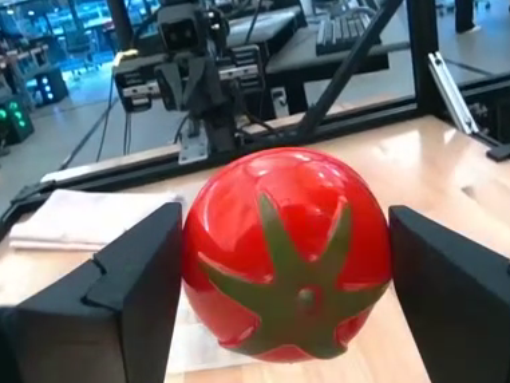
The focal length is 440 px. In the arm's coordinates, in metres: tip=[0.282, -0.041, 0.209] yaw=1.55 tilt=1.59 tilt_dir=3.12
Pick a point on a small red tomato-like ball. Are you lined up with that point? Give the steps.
Small red tomato-like ball: pixel (285, 229)
Where the gripper would land if it went straight down: (295, 230)
Gap right in the picture ≈ -0.002 m
Gap up in the picture ≈ -0.015 m
Picture right, in the arm's axes = (cos(yaw), sin(yaw)) = (cos(1.55), sin(1.55)) = (0.021, 1.000)
Picture up, in the arm's axes = (-sin(yaw), cos(yaw)) = (-1.000, 0.021)
Move = gap right × picture right + gap up × picture up = -0.002 × (0.021, 1.000) + (-0.015) × (-1.000, 0.021) = (0.015, -0.002) m
Target = tip + move = (0.282, -0.041) + (0.015, -0.002) = (0.297, -0.043) m
Length of the move = √(0.015² + (-0.002)²) = 0.015 m
Lined up (within 0.02 m)? 0.015 < 0.02, so yes
